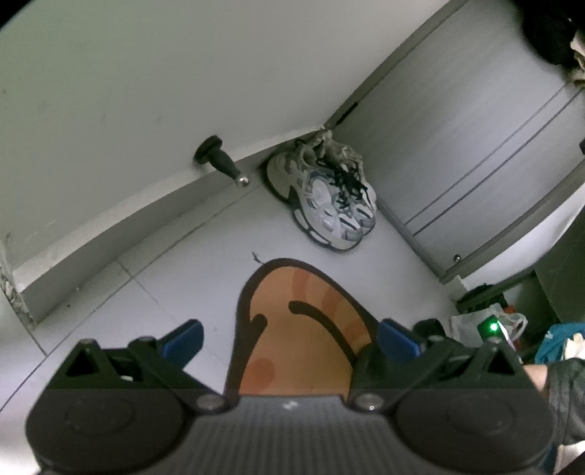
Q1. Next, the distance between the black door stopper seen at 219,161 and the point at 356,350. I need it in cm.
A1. Looks like 38.1 centimeters.

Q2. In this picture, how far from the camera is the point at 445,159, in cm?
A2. About 76.2 centimeters from the camera.

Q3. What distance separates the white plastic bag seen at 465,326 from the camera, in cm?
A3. Roughly 76.9 centimeters.

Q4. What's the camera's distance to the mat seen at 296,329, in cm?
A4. I'd say 40.3 centimeters.

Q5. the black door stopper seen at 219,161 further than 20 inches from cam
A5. no

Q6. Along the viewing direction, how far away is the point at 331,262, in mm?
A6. Roughly 567 millimeters from the viewpoint.

